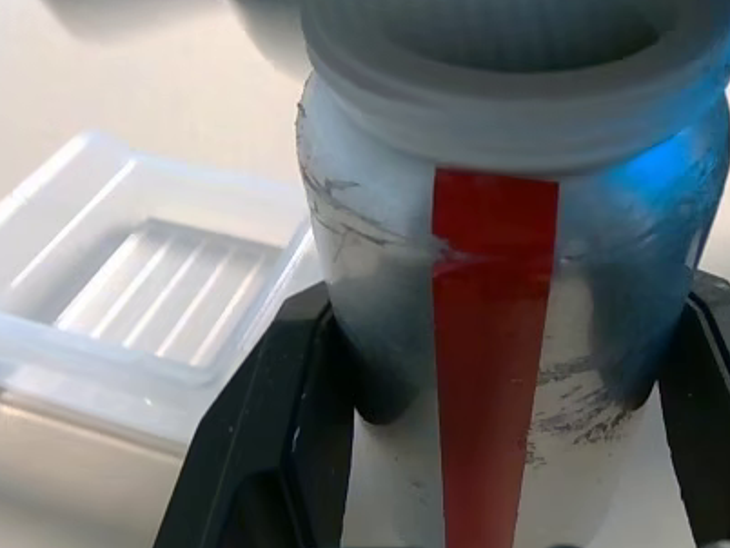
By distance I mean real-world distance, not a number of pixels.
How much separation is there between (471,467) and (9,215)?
0.673 ft

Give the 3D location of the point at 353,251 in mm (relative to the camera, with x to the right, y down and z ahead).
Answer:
(-1, -3, 93)

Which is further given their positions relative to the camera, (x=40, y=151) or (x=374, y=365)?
(x=40, y=151)

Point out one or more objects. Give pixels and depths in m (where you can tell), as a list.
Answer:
- bottle [502,209]: 0.078 m
- clear box [122,282]

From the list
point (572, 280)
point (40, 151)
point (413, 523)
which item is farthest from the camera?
point (40, 151)

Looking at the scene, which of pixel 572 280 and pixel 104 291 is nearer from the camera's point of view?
pixel 572 280

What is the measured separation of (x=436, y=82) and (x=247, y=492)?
0.053 metres

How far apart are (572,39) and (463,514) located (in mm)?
82

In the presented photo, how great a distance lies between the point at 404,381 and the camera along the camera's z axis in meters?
0.105

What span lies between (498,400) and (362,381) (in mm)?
26

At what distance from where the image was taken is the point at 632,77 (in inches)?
2.79

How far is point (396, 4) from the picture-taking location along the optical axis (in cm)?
8.0

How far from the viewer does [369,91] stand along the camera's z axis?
0.076m

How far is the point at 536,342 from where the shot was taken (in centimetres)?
9.0

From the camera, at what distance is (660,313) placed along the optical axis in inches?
3.76

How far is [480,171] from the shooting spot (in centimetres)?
7.7

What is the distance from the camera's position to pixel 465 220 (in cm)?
8.0

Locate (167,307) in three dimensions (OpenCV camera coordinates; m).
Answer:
(-0.068, 0.012, 0.260)
